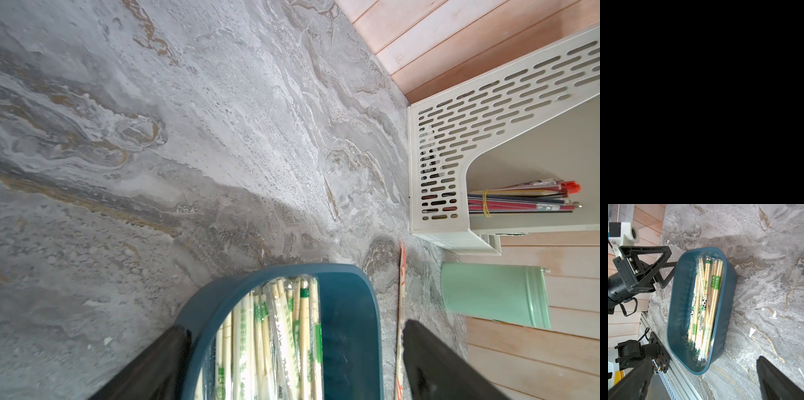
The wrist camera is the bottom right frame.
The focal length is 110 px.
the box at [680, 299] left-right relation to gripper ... Left.
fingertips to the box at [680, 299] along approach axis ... 23 cm.
